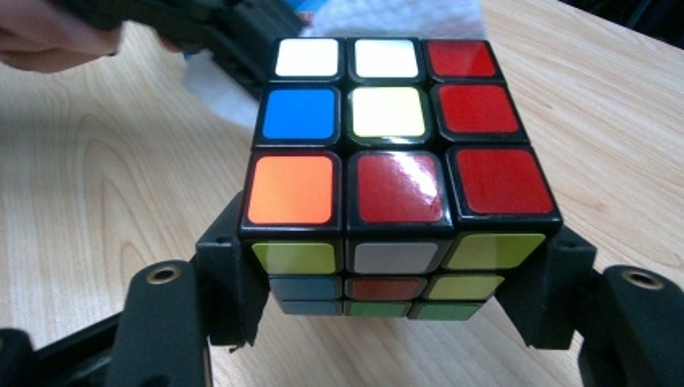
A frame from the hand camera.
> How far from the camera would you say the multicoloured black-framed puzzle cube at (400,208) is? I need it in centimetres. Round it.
6 centimetres.
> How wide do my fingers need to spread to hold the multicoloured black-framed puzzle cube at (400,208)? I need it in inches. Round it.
2 inches.
